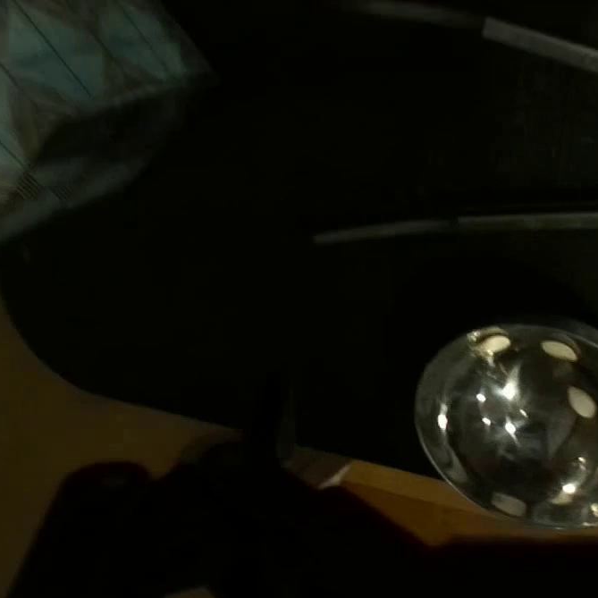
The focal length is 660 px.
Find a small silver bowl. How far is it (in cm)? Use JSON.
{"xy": [534, 391], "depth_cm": 35.4}
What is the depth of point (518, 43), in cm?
29.5
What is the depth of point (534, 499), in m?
0.345
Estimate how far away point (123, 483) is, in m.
0.106
